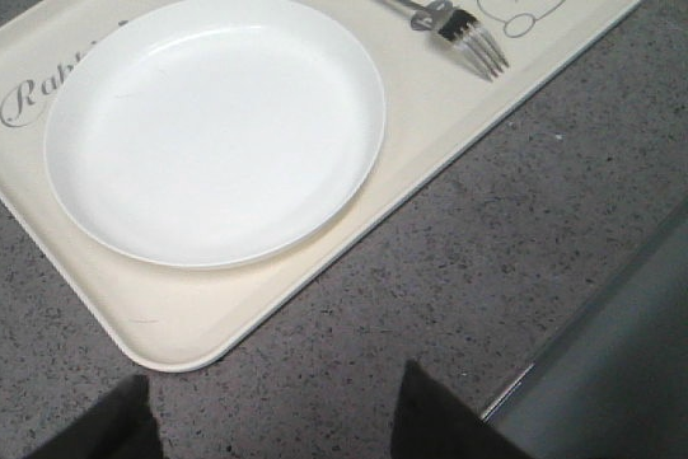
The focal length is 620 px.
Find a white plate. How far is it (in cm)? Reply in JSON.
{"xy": [218, 127], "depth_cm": 35.1}
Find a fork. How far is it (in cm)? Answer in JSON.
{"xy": [482, 47], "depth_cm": 34.9}
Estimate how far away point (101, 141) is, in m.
0.356
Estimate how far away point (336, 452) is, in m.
0.268
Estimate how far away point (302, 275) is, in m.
0.303
